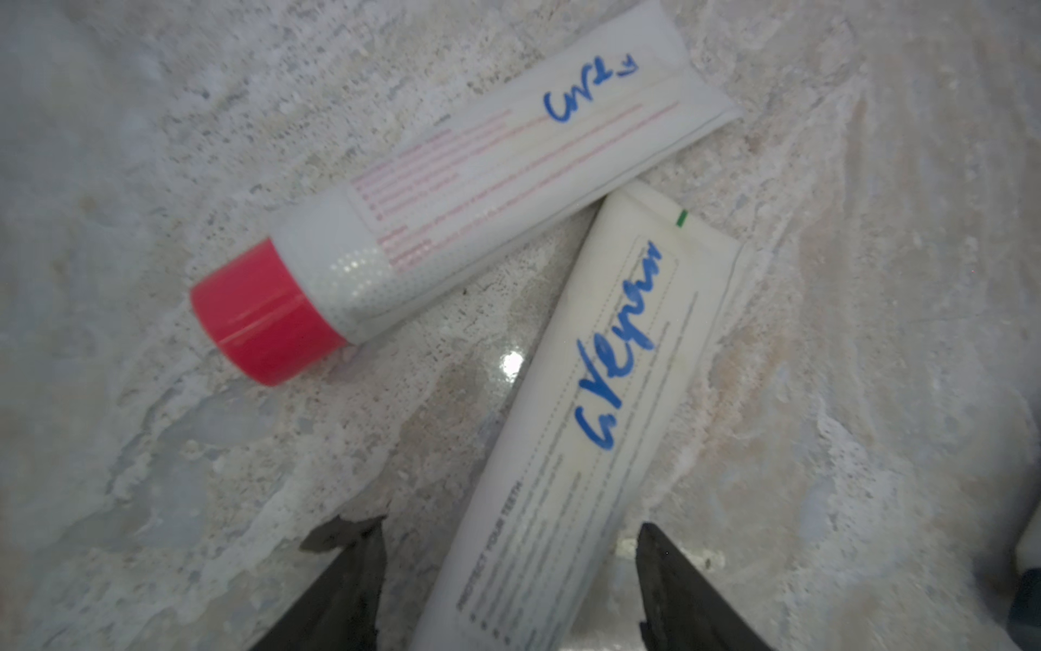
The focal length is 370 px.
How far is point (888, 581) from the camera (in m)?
0.112
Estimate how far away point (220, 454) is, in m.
0.094
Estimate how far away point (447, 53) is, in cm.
11.3
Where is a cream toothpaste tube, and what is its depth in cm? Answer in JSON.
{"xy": [585, 406], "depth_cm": 9.7}
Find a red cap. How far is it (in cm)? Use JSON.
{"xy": [268, 313], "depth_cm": 7.8}
